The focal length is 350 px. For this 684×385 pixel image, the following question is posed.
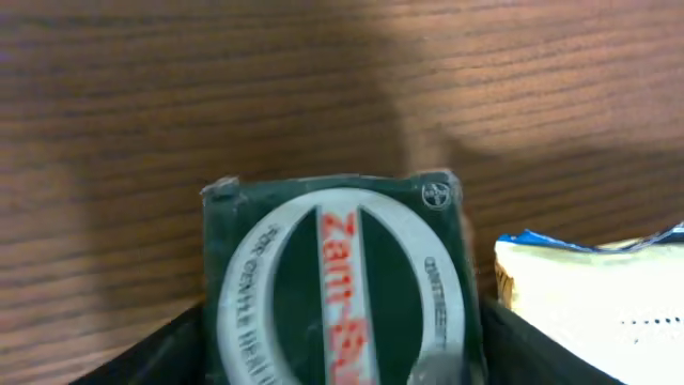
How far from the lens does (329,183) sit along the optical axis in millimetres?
84

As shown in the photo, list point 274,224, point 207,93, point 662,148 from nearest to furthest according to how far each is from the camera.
1. point 274,224
2. point 207,93
3. point 662,148

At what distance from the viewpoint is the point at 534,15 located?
0.12m

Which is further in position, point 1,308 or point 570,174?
point 570,174

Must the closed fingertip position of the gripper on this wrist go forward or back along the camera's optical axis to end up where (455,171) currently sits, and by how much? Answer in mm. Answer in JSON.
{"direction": "forward", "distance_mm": 27}

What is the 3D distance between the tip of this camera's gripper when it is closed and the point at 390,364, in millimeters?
24

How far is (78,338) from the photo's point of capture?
96 mm

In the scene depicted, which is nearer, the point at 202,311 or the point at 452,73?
the point at 202,311

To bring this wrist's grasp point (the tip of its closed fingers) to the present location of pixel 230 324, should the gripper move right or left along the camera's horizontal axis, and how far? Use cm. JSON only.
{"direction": "left", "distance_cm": 2.3}

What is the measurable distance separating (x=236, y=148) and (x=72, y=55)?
48 mm

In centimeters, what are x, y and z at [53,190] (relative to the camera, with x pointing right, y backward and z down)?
(-7.8, -9.2, -0.1)

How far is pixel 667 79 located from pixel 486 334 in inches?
5.60

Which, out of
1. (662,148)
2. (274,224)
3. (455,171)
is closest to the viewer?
(274,224)

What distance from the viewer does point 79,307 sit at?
0.315 ft

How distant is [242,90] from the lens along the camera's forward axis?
10.3 centimetres

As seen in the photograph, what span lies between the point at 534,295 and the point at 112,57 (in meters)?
0.13

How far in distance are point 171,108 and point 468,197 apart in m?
0.10

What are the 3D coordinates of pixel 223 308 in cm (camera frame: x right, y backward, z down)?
(-2.6, -7.4, 2.5)

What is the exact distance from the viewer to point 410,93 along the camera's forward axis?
115 millimetres

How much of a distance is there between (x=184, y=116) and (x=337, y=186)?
5.1 cm

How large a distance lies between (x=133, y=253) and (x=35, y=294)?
0.03 metres

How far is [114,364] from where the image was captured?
2.33 inches

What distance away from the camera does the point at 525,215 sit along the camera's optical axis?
5.16 inches

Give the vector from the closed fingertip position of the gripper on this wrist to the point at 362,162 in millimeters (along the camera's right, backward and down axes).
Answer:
(7, -18, -44)

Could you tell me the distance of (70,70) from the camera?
3.59 inches

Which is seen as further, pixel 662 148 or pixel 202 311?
pixel 662 148

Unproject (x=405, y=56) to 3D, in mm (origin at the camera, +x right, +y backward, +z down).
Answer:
(20, -114, -45)
